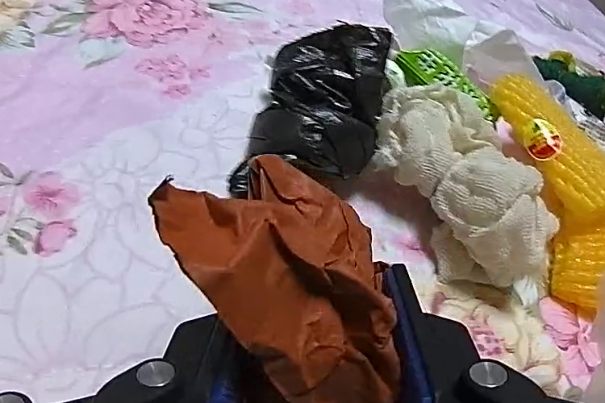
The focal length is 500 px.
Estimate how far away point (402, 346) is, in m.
0.089
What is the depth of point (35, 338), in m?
0.124
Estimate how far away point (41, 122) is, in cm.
19.1
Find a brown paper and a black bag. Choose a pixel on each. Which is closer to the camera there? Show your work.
Brown paper: pixel (282, 263), depth ~ 8.7 cm
Black bag: pixel (318, 122), depth ~ 18.0 cm
Compare the depths: 8.7 < 18.0
Closer: brown paper
